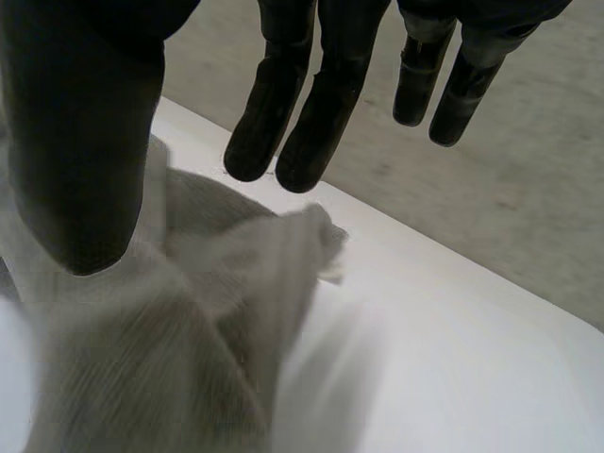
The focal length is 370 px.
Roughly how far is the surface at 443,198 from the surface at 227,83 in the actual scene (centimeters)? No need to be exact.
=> 48 centimeters
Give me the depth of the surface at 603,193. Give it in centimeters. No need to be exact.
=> 56 centimeters
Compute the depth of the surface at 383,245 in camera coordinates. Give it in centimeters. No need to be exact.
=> 53 centimeters
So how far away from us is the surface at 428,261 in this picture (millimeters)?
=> 535 millimeters
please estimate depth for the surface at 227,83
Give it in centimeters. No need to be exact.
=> 76 centimeters
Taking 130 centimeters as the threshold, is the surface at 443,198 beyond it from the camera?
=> No
